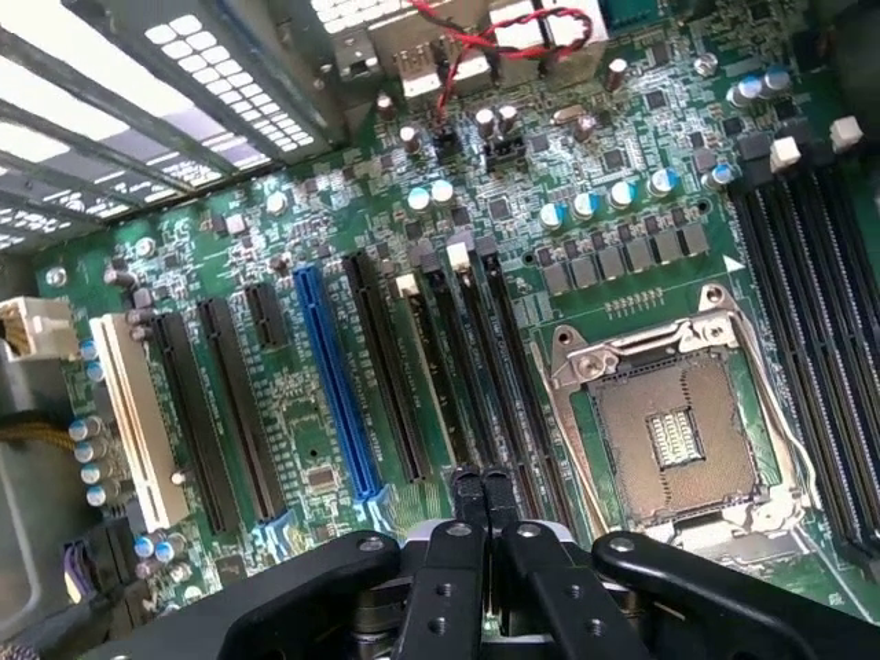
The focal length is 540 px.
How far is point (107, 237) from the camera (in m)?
0.22
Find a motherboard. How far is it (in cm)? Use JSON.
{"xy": [521, 249], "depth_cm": 20.6}
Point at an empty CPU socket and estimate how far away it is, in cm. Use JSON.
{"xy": [675, 440], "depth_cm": 20.0}
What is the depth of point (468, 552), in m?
0.10
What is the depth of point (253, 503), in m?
0.21
